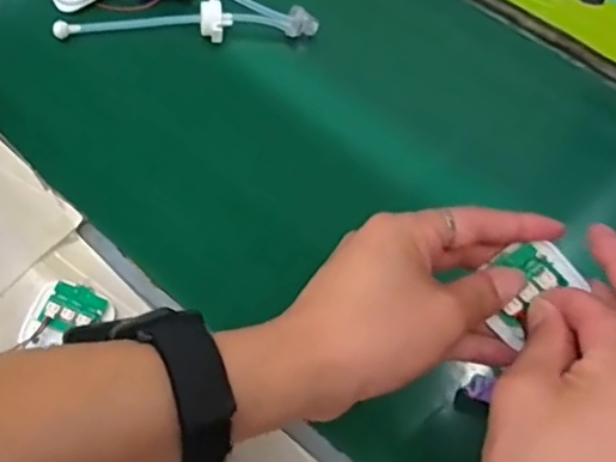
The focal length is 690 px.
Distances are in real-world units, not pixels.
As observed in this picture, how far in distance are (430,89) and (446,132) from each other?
4.2 cm

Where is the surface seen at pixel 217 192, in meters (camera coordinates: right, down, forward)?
(-0.085, -0.036, 0.622)

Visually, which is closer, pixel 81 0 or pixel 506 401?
pixel 506 401

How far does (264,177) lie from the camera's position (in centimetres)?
63.4

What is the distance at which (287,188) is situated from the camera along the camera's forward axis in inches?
25.43

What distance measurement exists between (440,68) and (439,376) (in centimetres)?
32.0

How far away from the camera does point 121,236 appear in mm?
599

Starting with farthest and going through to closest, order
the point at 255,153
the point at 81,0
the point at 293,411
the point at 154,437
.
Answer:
the point at 255,153 → the point at 81,0 → the point at 293,411 → the point at 154,437

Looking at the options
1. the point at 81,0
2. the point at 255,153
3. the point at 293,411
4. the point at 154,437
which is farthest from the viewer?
the point at 255,153

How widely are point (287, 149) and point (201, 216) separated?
10.0cm

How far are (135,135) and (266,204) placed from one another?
140 mm

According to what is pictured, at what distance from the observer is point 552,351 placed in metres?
0.327

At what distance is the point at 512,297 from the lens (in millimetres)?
365

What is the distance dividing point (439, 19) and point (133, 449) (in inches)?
20.06

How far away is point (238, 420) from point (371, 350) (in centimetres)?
6.2

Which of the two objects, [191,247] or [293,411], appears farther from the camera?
[191,247]

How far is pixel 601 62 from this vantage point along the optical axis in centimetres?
63.5

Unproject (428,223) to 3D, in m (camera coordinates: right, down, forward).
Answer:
(0.054, -0.004, 0.340)

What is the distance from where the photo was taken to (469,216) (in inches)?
13.82

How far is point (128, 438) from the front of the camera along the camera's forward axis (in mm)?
252

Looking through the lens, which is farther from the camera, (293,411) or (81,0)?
(81,0)

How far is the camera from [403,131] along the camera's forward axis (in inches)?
25.71

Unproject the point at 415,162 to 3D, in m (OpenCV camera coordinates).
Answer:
(0.094, -0.065, 0.659)
